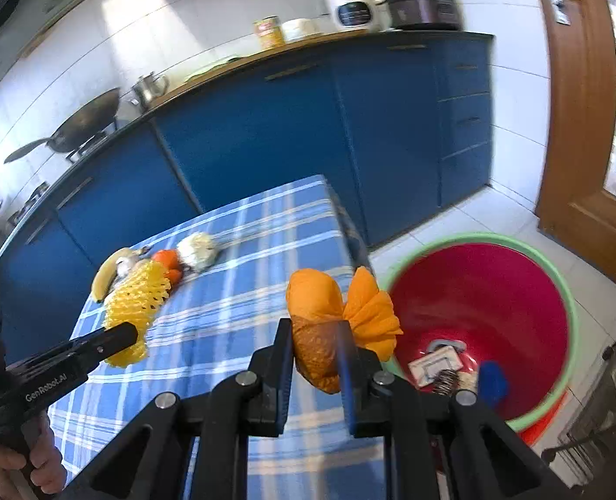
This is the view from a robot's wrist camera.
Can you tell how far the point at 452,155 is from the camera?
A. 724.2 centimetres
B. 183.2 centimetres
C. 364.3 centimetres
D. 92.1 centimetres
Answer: D
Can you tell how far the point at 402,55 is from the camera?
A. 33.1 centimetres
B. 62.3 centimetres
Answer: B
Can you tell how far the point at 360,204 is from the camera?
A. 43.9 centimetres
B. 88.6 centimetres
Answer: B
